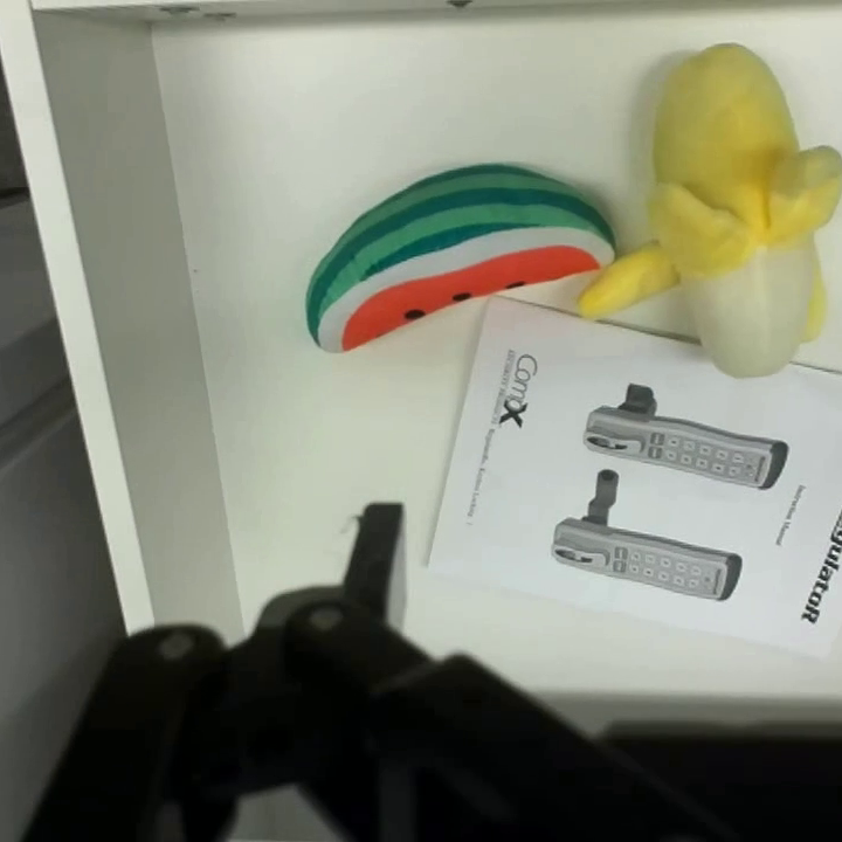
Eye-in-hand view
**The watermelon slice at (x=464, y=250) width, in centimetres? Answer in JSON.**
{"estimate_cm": 5.3}

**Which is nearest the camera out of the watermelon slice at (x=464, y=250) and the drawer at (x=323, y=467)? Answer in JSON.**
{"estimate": "watermelon slice"}

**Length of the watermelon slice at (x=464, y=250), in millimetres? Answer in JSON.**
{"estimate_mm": 121}

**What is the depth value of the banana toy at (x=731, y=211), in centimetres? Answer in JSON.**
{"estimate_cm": 31.8}

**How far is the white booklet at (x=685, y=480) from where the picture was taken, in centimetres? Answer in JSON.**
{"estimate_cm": 41.8}

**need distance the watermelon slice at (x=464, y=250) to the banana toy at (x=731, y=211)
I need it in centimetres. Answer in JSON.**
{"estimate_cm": 10.0}

